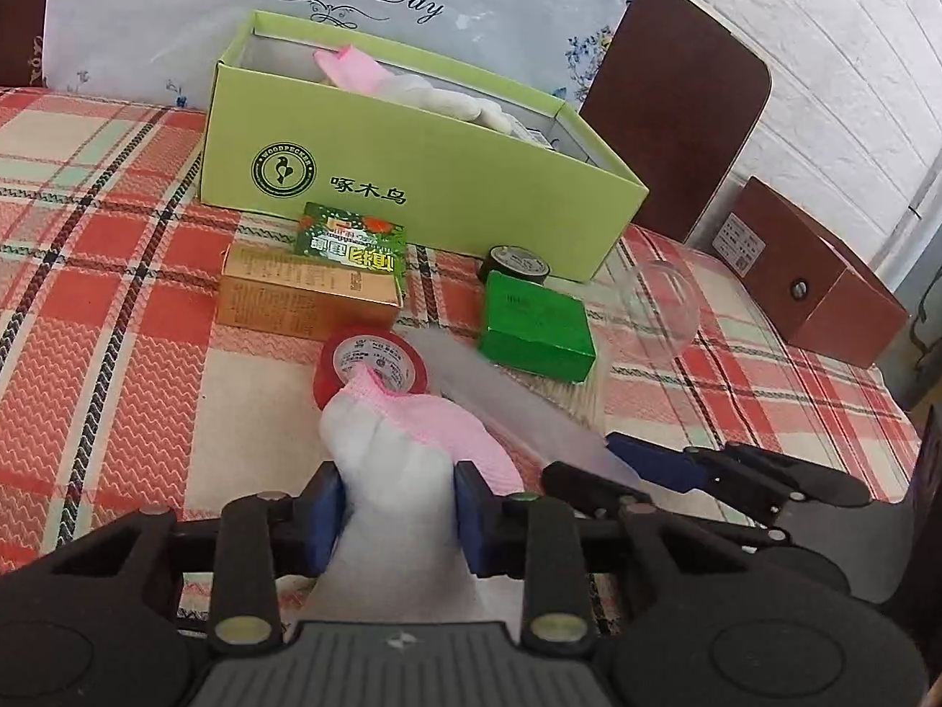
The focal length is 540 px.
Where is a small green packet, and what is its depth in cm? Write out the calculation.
Location: (333, 234)
Endpoints: (299, 224), (404, 257)
Span in pixels = √((404 - 299)² + (257 - 224)²) = 110 px
True span ≈ 6.0 cm
Depth = focal length × true span / span in pixels = 540 × 6.0 / 110 = 29.5 cm
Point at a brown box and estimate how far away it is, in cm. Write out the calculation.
Location: (277, 293)
Endpoints: (221, 282), (397, 314)
Span in pixels = √((397 - 221)² + (314 - 282)²) = 179 px
True span ≈ 8.0 cm
Depth = focal length × true span / span in pixels = 540 × 8.0 / 179 = 24.1 cm
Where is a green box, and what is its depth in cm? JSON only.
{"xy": [289, 140], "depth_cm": 27.1}
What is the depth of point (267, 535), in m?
0.085
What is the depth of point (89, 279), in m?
0.226
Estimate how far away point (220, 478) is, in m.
0.185
